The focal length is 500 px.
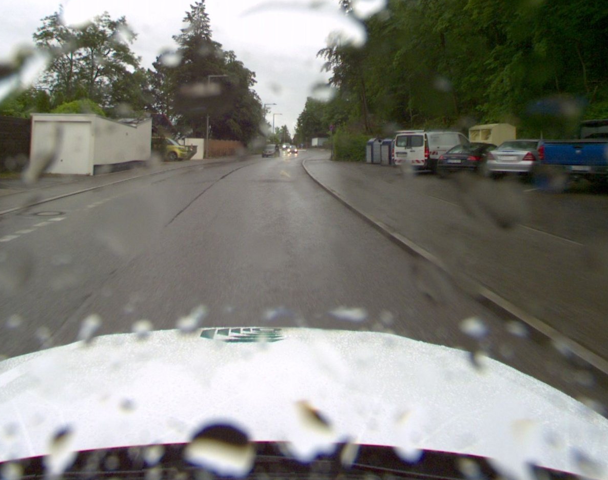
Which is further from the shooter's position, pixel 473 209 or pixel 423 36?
pixel 423 36

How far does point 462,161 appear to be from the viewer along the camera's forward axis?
19.1 metres

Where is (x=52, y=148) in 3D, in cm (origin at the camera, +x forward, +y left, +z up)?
(1999, 1094, 375)

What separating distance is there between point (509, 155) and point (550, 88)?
16.3 meters

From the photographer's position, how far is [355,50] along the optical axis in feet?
146

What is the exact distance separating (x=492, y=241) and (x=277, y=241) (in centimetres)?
301

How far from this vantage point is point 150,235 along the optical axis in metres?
7.99

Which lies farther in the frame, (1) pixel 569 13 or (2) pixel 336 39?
(2) pixel 336 39

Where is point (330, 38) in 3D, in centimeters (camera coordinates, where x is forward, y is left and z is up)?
(4136, -227, 1712)

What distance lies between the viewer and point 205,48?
5879 centimetres

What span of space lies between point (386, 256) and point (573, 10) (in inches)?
1069

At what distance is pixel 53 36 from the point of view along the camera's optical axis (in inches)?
1722

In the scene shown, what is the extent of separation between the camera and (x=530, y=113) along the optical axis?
30953 mm

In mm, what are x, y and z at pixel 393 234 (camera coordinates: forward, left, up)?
(8265, -1343, 128)

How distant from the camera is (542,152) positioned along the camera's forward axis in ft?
46.6

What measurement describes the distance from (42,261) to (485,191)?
11760 mm

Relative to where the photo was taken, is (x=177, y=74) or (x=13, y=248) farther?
(x=177, y=74)

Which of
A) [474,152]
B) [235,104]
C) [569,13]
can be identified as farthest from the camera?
[235,104]

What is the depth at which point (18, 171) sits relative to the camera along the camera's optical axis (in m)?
18.9

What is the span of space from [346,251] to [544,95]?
2573cm

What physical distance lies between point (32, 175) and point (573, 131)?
60.7ft

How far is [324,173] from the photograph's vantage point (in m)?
22.6

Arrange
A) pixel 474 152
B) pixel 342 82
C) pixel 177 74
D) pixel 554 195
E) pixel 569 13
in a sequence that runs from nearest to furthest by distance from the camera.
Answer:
pixel 554 195 < pixel 474 152 < pixel 569 13 < pixel 342 82 < pixel 177 74
